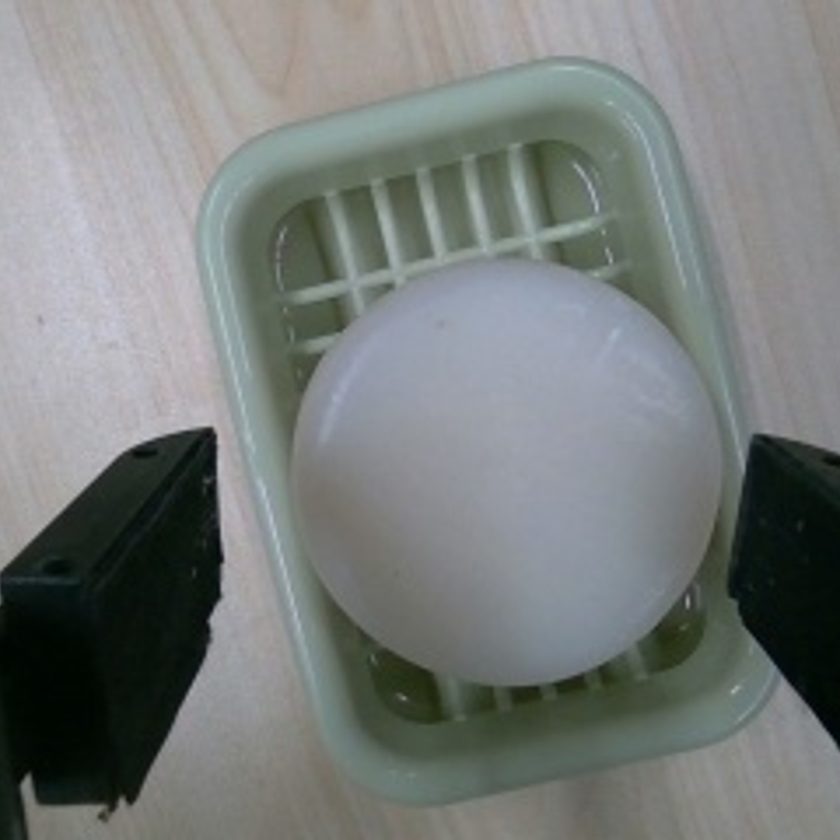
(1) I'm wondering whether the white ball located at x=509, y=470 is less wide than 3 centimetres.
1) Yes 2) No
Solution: 2)
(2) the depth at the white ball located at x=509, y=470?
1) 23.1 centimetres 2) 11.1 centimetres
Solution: 2)
